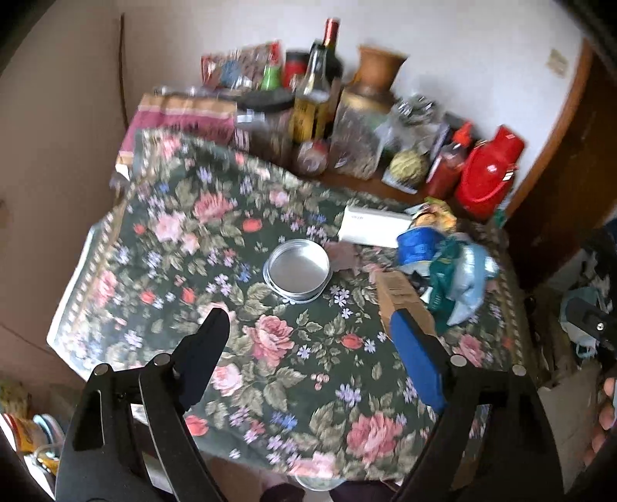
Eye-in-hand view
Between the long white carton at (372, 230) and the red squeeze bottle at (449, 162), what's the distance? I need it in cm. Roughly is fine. About 23 cm.
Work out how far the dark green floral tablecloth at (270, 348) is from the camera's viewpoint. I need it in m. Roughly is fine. About 0.23 m.
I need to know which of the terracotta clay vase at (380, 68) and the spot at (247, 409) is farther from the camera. The terracotta clay vase at (380, 68).
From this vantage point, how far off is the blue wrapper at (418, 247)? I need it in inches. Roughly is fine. About 10 in.
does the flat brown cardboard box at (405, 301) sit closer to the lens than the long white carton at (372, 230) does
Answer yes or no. Yes.
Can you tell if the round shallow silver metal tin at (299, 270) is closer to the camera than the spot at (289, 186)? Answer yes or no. Yes.
